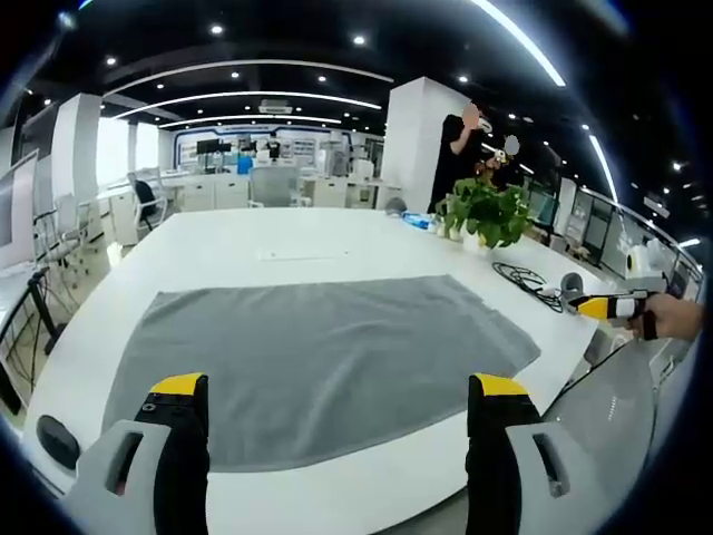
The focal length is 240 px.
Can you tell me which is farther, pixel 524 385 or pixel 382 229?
pixel 382 229

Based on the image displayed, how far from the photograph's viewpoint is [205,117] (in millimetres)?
4694

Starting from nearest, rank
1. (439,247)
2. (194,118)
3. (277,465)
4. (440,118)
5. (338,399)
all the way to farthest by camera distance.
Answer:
1. (277,465)
2. (338,399)
3. (439,247)
4. (440,118)
5. (194,118)

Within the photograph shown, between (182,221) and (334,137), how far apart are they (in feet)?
19.558

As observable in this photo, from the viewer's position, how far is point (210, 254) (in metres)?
0.560

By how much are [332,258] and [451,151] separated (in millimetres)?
1612

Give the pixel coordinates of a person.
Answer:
(457, 144)

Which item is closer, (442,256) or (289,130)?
(442,256)

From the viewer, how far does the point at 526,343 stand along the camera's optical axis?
36.2 centimetres

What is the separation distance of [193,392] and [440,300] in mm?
488

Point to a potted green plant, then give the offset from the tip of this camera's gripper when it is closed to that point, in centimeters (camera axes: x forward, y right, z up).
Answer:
[490, 212], offset (57.0, 49.9, 25.7)

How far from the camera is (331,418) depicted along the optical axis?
22.5 centimetres

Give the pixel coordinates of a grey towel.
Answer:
[323, 357]

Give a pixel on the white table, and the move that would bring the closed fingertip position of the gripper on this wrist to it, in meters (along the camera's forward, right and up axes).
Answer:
(279,240), offset (0.578, -0.209, 0.148)

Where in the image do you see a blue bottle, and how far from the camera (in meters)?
(414, 220), 1.080 meters

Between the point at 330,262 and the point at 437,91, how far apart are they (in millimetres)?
3860

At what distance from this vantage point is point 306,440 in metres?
0.196

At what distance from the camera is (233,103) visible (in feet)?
14.385

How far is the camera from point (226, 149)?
4490 millimetres

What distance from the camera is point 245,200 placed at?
2424 mm

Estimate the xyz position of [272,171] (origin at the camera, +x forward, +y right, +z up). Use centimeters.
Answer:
(231.2, -81.9, 109.3)

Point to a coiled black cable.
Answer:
(524, 279)

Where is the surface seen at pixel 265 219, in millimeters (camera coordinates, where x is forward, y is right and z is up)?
(902, -333, 214)
